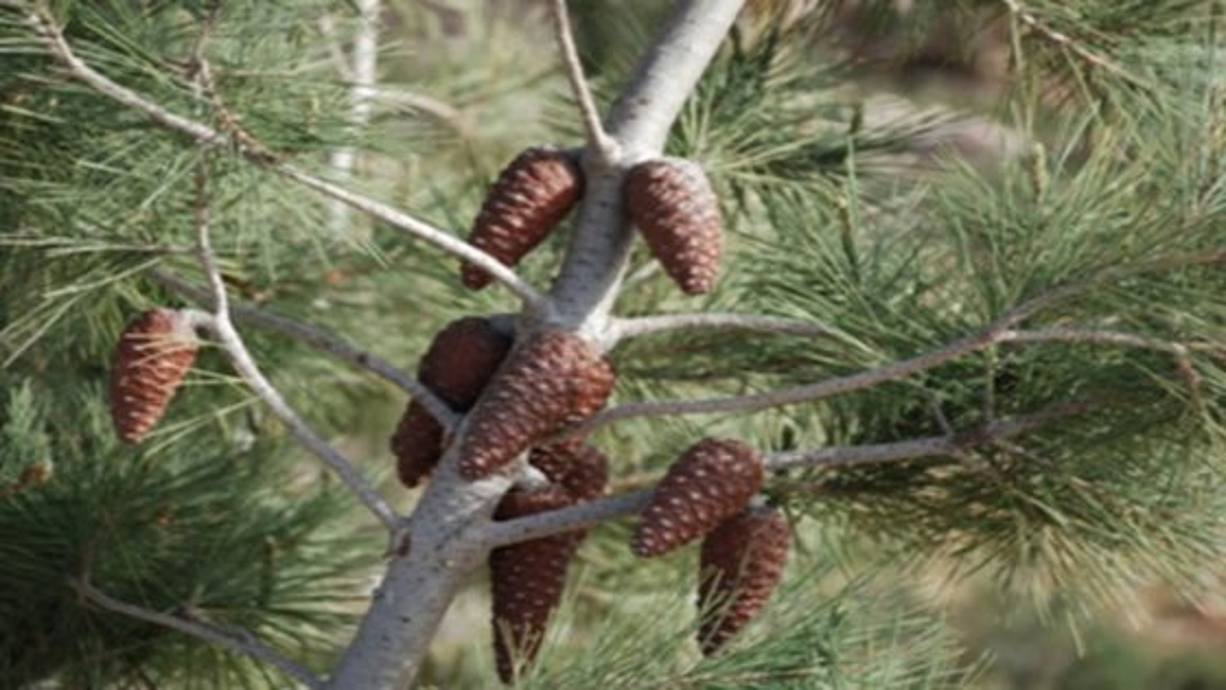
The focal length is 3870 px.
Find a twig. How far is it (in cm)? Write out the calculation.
Position in the image: (889, 369)
Edge pixels: (565, 430), (1183, 347)
Apparent size = √((1183 - 565)² + (430 - 347)²) = 624 px
Real size ≈ 29.6 cm
Distance from the camera = focal length · real size / apparent size = 3870 · 29.6 / 624 = 183.6 cm
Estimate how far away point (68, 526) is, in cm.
219.4
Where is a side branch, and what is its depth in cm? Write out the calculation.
Position in the image: (780, 465)
Edge pixels: (482, 535), (1086, 408)
Apparent size = √((1086 - 482)² + (535 - 408)²) = 617 px
Real size ≈ 30.4 cm
Distance from the camera = focal length · real size / apparent size = 3870 · 30.4 / 617 = 190.7 cm
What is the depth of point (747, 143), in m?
2.197
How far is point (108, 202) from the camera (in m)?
1.937
